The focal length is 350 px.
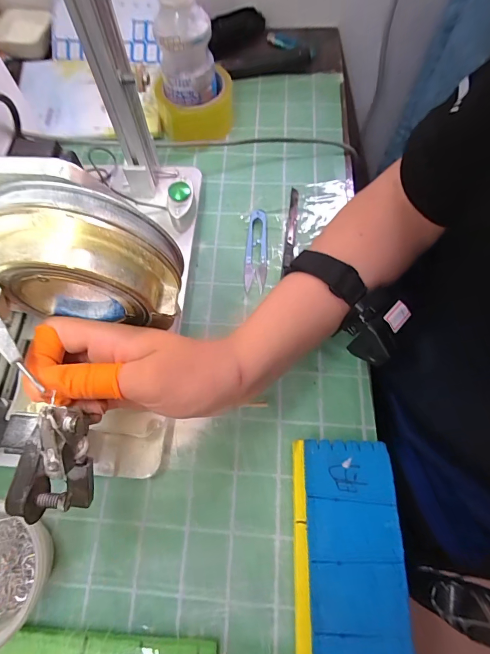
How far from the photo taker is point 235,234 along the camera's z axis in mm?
414

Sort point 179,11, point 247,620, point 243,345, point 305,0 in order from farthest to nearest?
1. point 305,0
2. point 179,11
3. point 247,620
4. point 243,345

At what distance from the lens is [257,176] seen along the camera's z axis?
0.448 metres

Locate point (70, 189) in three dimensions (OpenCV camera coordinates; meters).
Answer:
(-0.090, -0.071, 0.177)

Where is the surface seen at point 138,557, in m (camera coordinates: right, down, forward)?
(-0.091, 0.193, 0.290)

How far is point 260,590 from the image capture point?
0.916 ft

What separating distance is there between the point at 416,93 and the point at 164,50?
42.1 centimetres

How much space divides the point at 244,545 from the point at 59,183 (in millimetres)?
295

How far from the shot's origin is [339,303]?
0.943 ft

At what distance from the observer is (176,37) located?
1.191 ft

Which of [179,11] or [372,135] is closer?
[179,11]

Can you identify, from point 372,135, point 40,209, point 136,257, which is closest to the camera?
point 40,209

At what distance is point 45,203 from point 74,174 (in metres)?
0.022

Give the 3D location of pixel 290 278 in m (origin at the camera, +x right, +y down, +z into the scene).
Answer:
(0.037, -0.040, 0.291)

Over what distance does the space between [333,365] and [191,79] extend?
36.0cm

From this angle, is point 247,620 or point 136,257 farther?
point 247,620

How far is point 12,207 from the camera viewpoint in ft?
0.552

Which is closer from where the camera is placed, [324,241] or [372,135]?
[324,241]

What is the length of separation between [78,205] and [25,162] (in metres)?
0.036

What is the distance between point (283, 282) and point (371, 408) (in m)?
0.150

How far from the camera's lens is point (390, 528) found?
27.7 centimetres

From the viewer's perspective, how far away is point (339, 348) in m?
0.357

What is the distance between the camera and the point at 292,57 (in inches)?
20.34
